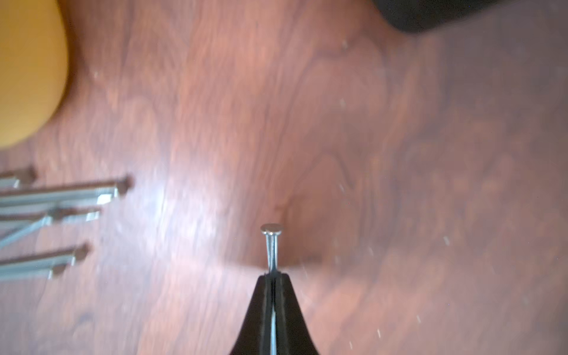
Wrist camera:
Prompt: What's the distance to the single nail @ column 271, row 245 from the camera position?
Response: approximately 9.2 cm

Prompt: Say the depth of pixel column 272, row 135.
Response: approximately 8.4 cm

Prompt: Depth estimate for pixel column 361, row 32, please.
Response: approximately 7.4 cm

